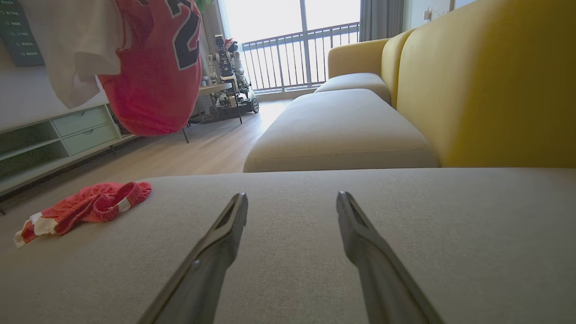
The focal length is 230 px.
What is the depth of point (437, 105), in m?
0.616
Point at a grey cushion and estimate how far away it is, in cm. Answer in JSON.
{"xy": [405, 251], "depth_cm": 22.5}
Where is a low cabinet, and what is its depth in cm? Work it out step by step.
Location: (67, 130)
Edges: (46, 117), (67, 165)
Apparent size = sqrt((67 - 46)**2 + (165 - 117)**2) = 52 px
Real size ~ 39.1 cm
Depth = focal length * real size / apparent size = 230 * 39.1 / 52 = 172.9 cm
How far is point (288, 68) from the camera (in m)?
3.542
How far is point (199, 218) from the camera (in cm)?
33.4
